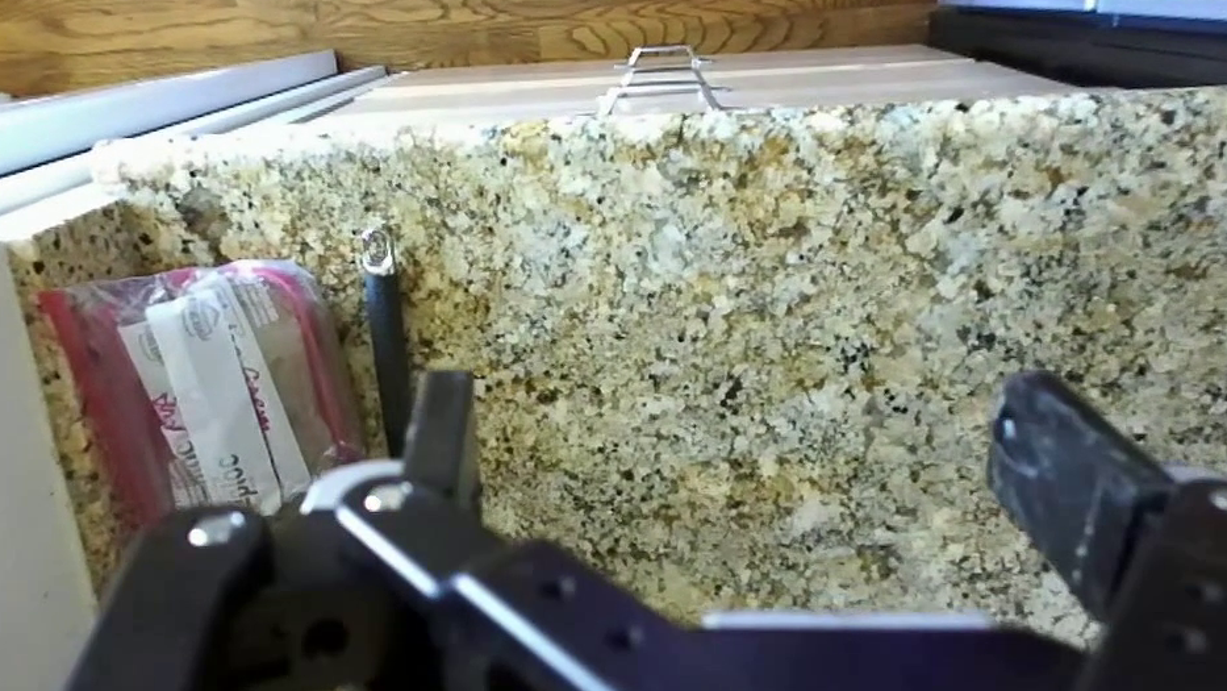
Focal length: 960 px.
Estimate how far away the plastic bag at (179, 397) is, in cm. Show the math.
Real size ≈ 15.7 cm
Opposite edges: (87, 418), (342, 361)
Size in the image = √((342 − 87)² + (418 − 361)²) = 261 px
Distance from the camera = focal length × real size / size in the image = 960 × 15.7 / 261 = 57.7 cm
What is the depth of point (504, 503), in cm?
69.2
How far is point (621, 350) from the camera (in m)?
0.642
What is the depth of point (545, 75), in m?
1.187
